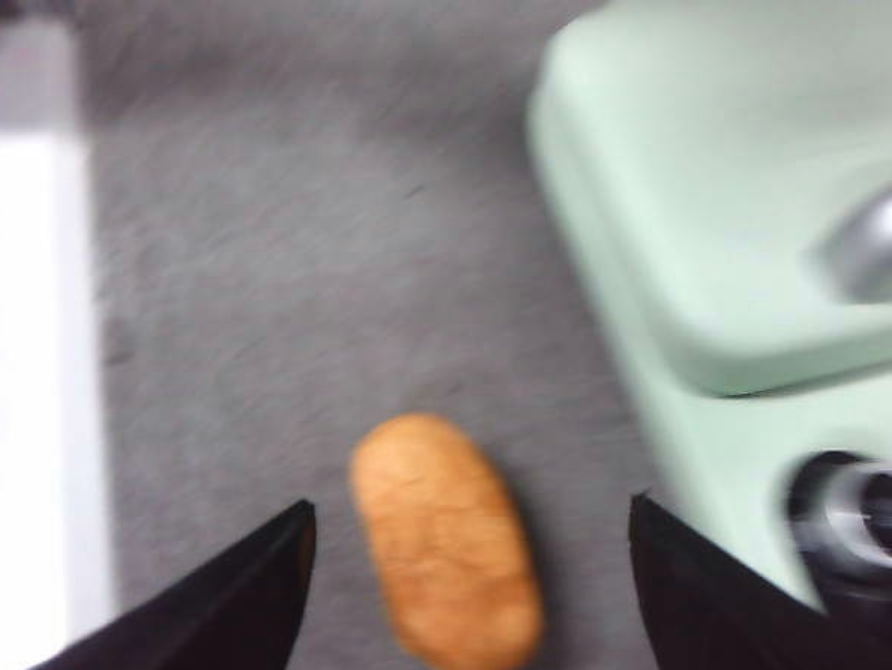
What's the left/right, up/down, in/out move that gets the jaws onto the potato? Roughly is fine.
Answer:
Left 0.01 m, down 0.06 m, forward 0.08 m
